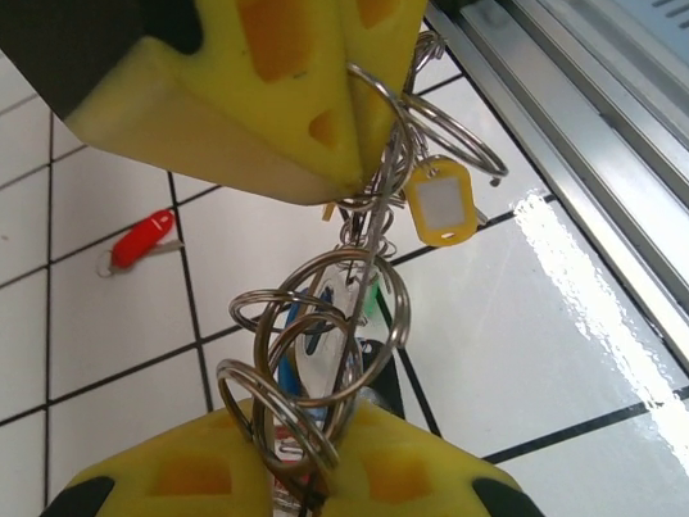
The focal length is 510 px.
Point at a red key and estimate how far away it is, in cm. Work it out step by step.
Location: (140, 240)
Opposite edges: (111, 267), (170, 211)
Span in pixels = √((170 − 111)² + (267 − 211)²) = 81 px
True span ≈ 5.1 cm
Distance = focal length × true span / span in pixels = 510 × 5.1 / 81 = 32.1 cm
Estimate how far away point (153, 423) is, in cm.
26.3
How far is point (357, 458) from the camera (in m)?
0.069
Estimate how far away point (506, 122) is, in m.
0.279
